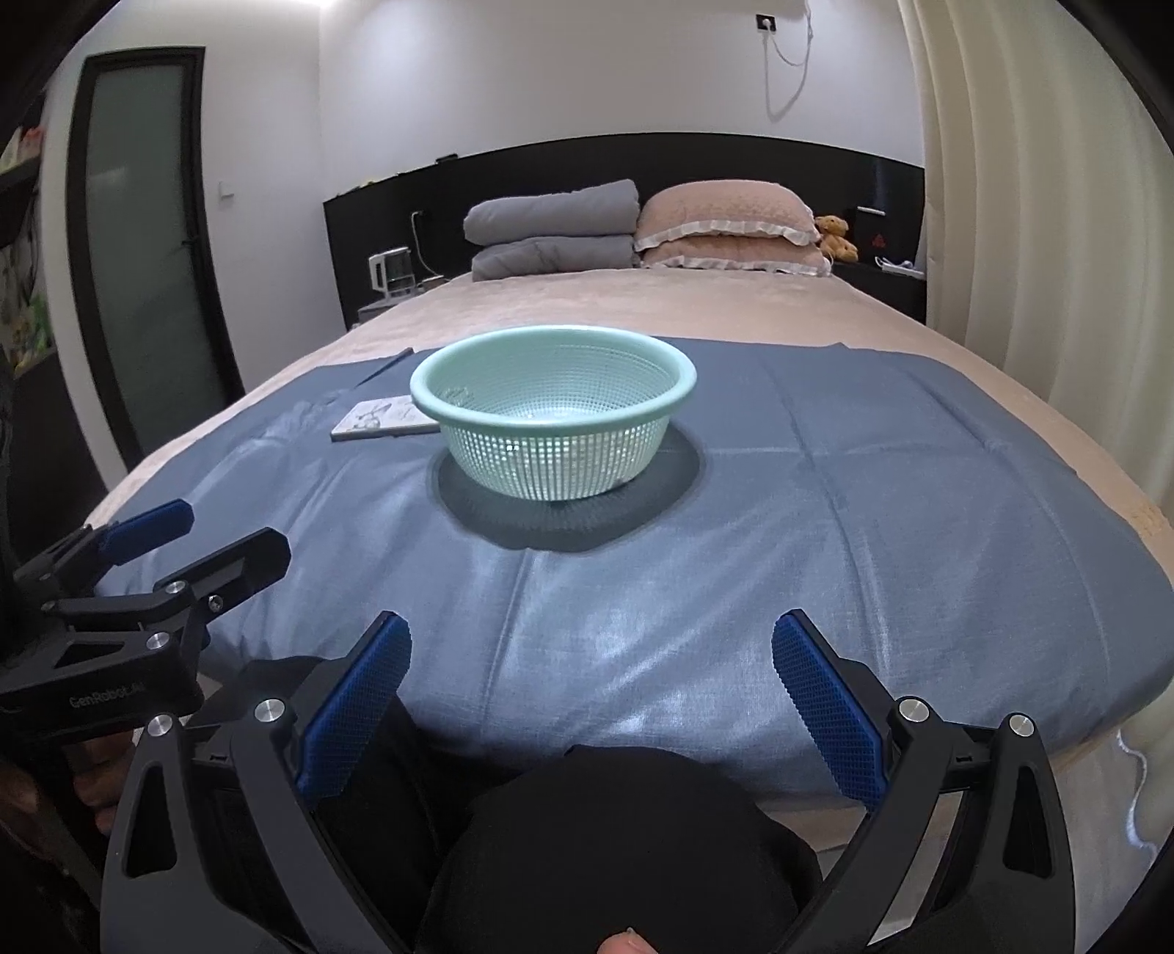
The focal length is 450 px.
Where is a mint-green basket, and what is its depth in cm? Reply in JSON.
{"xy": [564, 425], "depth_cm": 23.4}
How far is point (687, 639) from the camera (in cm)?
20.4
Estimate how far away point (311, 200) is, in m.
1.69
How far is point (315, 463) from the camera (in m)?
0.38
